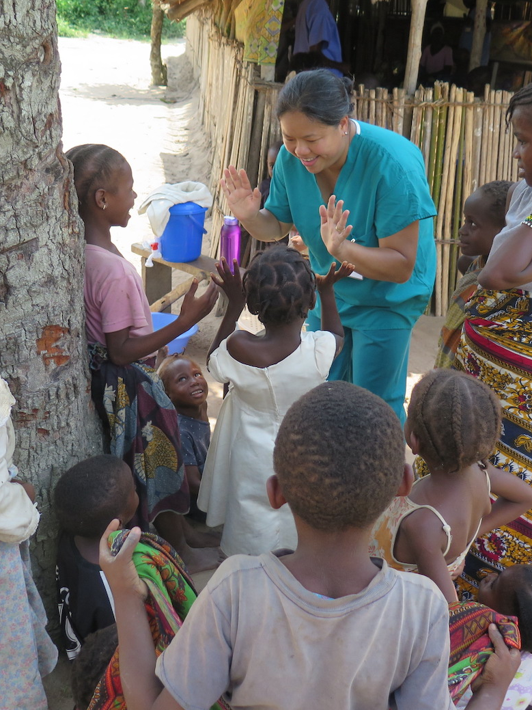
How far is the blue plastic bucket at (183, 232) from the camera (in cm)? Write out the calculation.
Endpoints: (183, 202), (183, 262)
Real size ≈ 35.3 cm
Size in pixels = 262 - 202 = 60 px
Focal length ≈ 740 px
Distance from the camera = focal length · real size / size in pixels = 740 · 35.3 / 60 = 435.4 cm
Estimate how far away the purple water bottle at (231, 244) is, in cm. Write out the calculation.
Endpoints: (233, 216), (230, 271)
Real size ≈ 34.8 cm
Size in pixels = √((233 - 230)² + (271 - 216)²) = 55 px
Distance from the camera = focal length · real size / size in pixels = 740 · 34.8 / 55 = 468.2 cm
